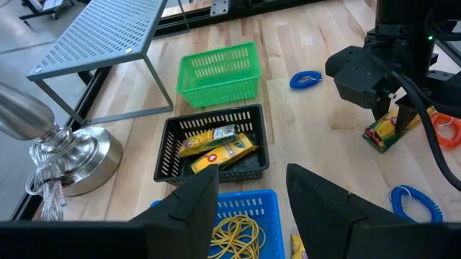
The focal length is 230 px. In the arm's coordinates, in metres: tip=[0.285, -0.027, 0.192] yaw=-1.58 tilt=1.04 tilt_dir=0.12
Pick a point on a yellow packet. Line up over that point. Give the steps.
Yellow packet: pixel (227, 153)
Where the gripper would land: (276, 248)
Error right in the picture ≈ -0.055 m
Error up in the picture ≈ 0.131 m
Picture right, in the arm's axes = (cos(yaw), sin(yaw)) = (cos(-1.58), sin(-1.58)) = (-0.009, -1.000)
Picture up, in the arm's axes = (-sin(yaw), cos(yaw)) = (1.000, -0.009)
Move = error right · picture right + error up · picture up = -0.055 · (-0.009, -1.000) + 0.131 · (1.000, -0.009) = (0.131, 0.054) m
New position = tip + move = (0.285, -0.027) + (0.131, 0.054) = (0.416, 0.027) m
Distance to move = √(0.131² + 0.054²) = 0.142 m
Lined up before the move (within 0.02 m)? 0.142 ≥ 0.02, so no
